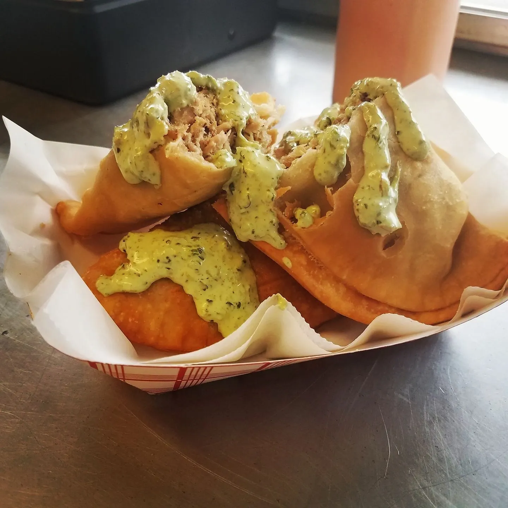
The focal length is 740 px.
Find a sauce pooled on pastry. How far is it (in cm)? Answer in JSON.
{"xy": [190, 271], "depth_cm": 29.1}
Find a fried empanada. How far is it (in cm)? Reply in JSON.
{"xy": [179, 307], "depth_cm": 29.2}
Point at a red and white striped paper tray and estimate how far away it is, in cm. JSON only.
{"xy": [185, 373], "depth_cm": 26.0}
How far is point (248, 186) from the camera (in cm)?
28.7
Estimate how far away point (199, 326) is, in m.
0.291
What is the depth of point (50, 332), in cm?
24.6
